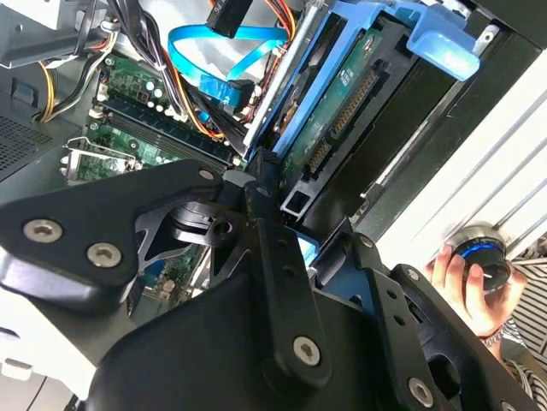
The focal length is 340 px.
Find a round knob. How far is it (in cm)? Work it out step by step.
Location: (482, 253)
Edge pixels: (463, 228), (505, 281)
Apparent size = sqrt((505 - 463)**2 + (281 - 228)**2) = 68 px
True size ~ 7.6 cm
Distance from the camera = focal length * true size / apparent size = 340 * 7.6 / 68 = 38.0 cm
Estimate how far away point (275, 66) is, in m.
0.258
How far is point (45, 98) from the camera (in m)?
0.348
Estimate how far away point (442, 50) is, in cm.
10.1
